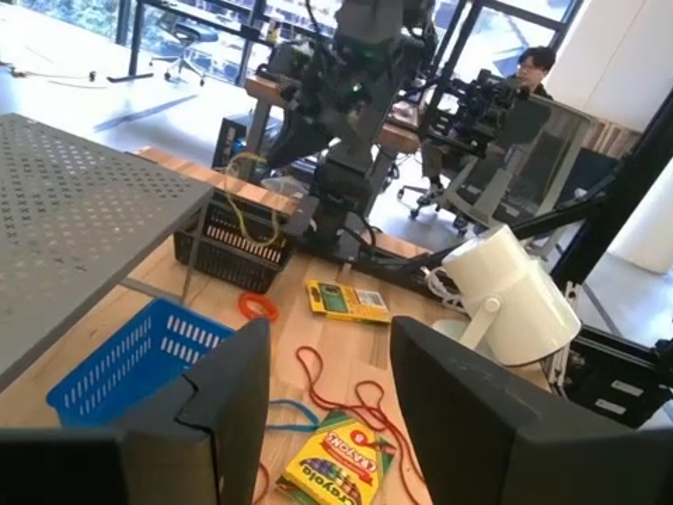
Q1. Pixel (52, 403) and pixel (274, 241): which one is nearer to the camera?
A1. pixel (52, 403)

Q2. What's the camera depth reading for pixel (494, 309)? Give it in m. A rough figure will do. Number only.
A2. 0.5

Q3. What's the camera's distance to pixel (132, 147)? Give it in m. A rough figure will do. Number only.
A3. 2.8

Q4. What is the distance between the camera and pixel (642, 51)? Give it in m. A rough figure will do. Number only.
A4. 3.6

Q5. please estimate depth for pixel (491, 31)
Give it in m. A rough figure will do. Number only.
A5. 3.7

